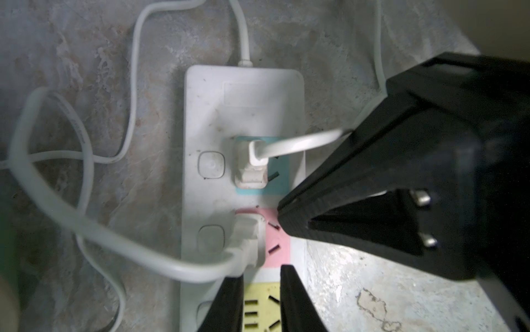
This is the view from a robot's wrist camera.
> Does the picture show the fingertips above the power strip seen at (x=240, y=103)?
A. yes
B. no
B
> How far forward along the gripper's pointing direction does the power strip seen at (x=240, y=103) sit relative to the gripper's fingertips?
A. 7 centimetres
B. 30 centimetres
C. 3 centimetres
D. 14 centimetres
A
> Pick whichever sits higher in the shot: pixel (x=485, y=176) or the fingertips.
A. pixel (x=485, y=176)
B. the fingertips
A
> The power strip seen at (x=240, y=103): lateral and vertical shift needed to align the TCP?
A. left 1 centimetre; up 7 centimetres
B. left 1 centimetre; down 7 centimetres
A
